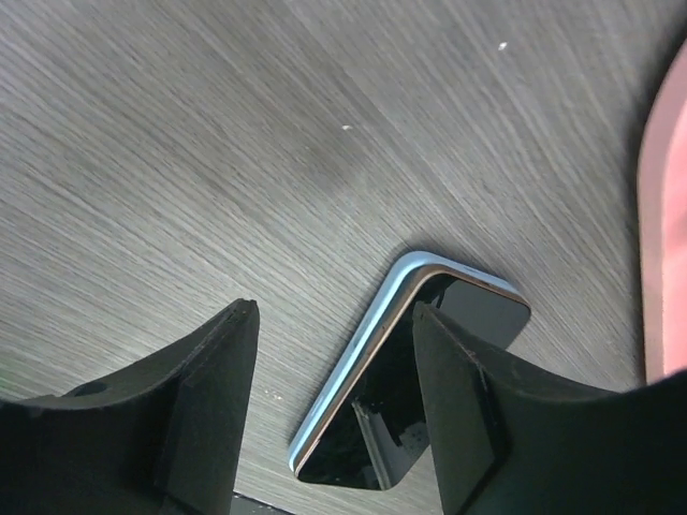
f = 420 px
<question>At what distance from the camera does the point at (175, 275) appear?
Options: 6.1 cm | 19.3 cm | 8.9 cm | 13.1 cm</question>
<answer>19.3 cm</answer>
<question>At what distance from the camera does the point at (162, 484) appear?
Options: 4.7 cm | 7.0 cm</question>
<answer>7.0 cm</answer>
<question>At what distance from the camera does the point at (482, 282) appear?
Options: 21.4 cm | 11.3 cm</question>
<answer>21.4 cm</answer>
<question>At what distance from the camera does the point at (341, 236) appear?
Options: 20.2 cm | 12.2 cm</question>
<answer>20.2 cm</answer>
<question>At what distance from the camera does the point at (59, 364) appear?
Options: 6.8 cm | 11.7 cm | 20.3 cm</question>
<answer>20.3 cm</answer>
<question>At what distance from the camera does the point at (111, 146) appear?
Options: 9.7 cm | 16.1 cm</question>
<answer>16.1 cm</answer>
